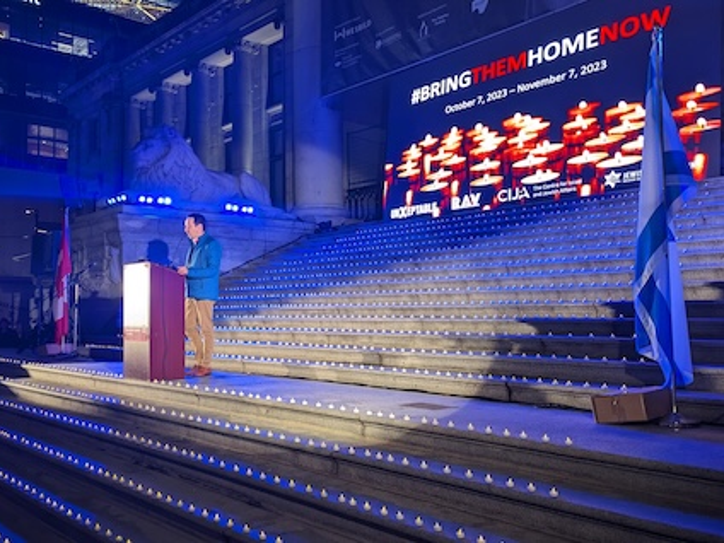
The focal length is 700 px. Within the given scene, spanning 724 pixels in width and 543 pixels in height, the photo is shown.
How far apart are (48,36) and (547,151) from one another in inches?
1449

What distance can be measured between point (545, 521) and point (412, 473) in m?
0.85

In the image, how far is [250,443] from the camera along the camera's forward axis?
16.5ft

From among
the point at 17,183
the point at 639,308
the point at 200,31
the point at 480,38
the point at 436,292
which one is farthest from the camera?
the point at 17,183

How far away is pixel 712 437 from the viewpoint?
13.5 ft

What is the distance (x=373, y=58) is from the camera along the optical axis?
749 inches

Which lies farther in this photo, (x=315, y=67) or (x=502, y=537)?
(x=315, y=67)

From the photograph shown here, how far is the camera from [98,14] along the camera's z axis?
43.3 m

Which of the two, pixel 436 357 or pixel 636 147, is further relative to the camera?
pixel 636 147

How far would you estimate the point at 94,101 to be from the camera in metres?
33.4

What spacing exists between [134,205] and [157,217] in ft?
1.87

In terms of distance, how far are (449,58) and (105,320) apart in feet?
36.1

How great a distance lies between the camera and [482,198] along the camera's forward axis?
1676 cm

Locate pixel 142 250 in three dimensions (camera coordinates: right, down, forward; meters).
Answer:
(-4.46, -0.43, 13.89)

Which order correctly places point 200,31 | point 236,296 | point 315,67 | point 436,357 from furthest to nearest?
point 200,31
point 315,67
point 236,296
point 436,357

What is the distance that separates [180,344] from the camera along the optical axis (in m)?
7.50

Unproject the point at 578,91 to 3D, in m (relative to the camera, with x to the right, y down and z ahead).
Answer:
(4.72, -3.95, 15.56)

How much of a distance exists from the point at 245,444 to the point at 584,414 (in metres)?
2.45

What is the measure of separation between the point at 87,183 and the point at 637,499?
34698mm

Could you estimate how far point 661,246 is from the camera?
4623mm

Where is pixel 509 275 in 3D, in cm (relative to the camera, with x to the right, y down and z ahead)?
(195, 6, 937)

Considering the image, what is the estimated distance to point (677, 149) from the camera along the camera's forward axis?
475cm

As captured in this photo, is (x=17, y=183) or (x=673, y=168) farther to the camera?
(x=17, y=183)
